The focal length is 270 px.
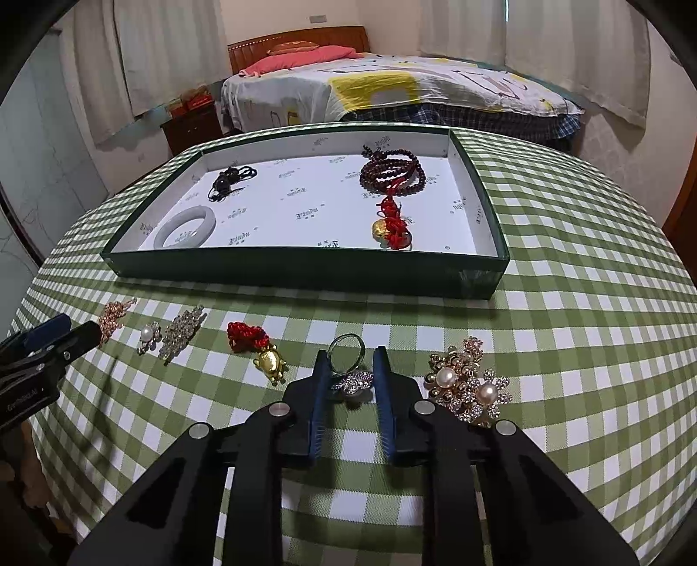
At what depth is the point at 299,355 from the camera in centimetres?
13.5

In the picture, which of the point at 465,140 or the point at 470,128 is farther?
the point at 470,128

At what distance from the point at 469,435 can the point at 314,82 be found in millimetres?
643

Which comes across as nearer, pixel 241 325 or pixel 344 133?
pixel 241 325

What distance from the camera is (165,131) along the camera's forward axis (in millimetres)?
1402

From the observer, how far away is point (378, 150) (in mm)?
273

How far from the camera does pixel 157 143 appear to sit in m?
1.640

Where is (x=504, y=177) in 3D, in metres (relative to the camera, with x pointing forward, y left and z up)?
(0.238, -0.168, 0.125)

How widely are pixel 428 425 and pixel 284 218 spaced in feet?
0.627

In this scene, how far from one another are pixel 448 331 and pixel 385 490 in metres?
0.087

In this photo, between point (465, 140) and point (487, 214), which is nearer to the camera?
point (487, 214)

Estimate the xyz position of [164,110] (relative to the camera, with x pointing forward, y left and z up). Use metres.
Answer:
(1.447, 1.594, 1.547)

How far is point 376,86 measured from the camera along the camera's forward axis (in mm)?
451

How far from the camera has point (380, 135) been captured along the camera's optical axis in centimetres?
26.2

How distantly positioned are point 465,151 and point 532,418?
21.3 centimetres

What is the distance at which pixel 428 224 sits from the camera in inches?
7.50

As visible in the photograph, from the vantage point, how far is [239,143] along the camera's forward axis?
0.288 m

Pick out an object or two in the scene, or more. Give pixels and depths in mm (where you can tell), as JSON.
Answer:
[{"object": "table", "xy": [566, 348], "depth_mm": 117}, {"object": "ring", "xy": [349, 366]}, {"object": "tray", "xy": [305, 270], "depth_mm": 147}]
